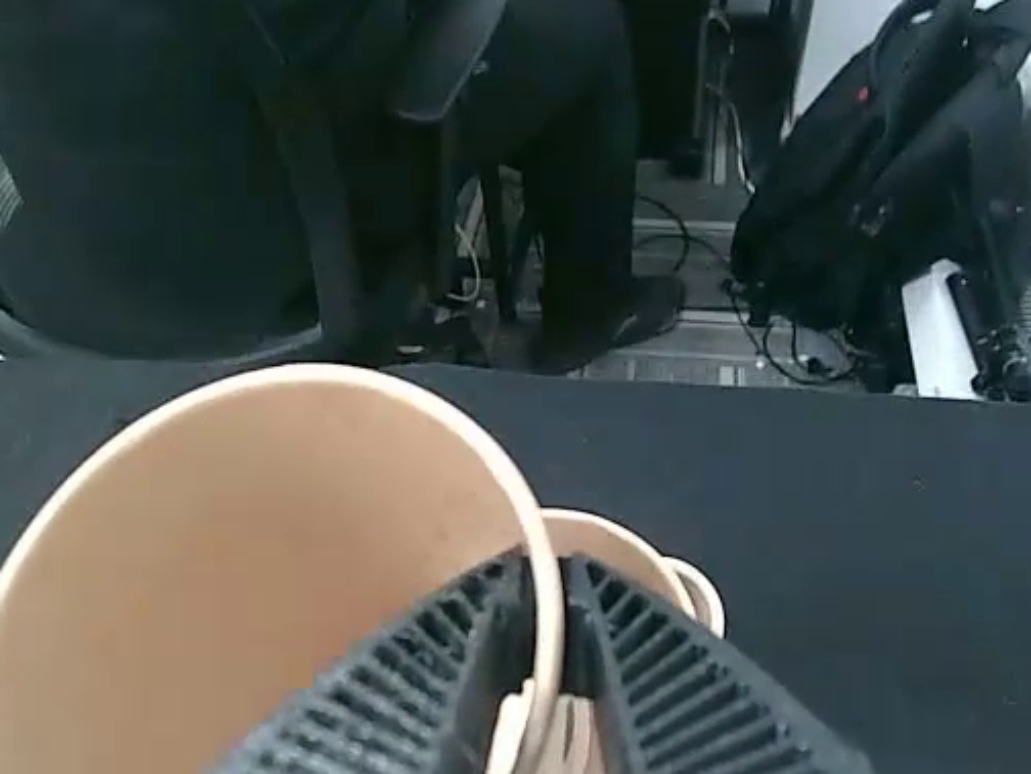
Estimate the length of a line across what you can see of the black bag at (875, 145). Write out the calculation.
Physical span ≈ 20.1 cm
Edge pixels: (812, 103), (964, 204)
Apparent span = √((964 - 812)² + (204 - 103)²) = 182 px
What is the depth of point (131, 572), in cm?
15.9
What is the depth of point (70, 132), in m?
0.673
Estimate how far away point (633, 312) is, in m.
1.059
